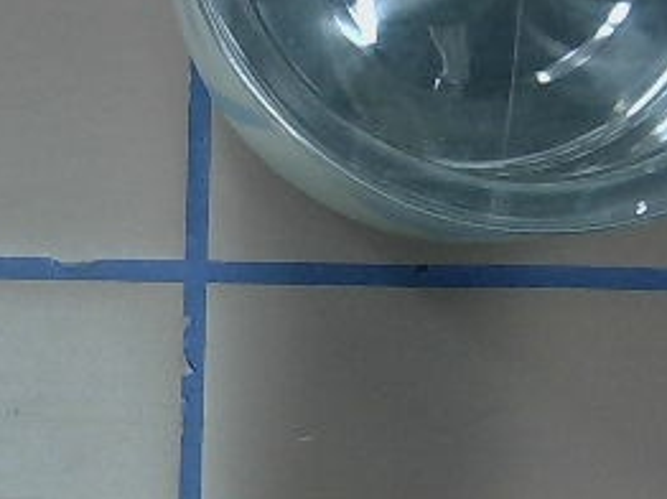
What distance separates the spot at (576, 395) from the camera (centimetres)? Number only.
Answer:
53.2
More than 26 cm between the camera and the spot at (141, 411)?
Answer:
yes
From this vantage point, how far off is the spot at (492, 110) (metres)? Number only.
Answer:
0.438
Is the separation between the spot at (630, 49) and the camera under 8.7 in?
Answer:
no
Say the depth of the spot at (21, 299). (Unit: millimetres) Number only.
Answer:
509
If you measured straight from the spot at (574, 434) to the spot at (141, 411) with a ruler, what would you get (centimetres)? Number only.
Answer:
19.0
